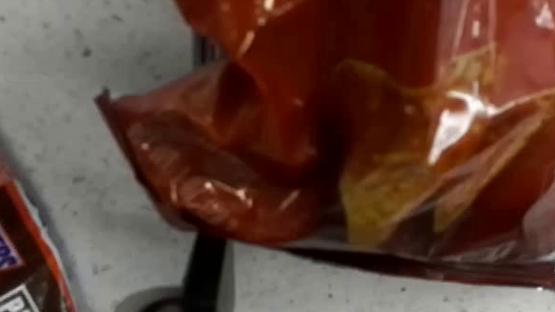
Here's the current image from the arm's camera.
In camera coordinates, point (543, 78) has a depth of 12.5 centimetres.
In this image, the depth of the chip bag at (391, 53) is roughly 11.8 centimetres.
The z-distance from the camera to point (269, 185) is 13.2 centimetres.
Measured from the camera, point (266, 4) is 12.2 centimetres away.
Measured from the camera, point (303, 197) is 13.1 centimetres away.
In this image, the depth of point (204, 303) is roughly 12.5 centimetres.
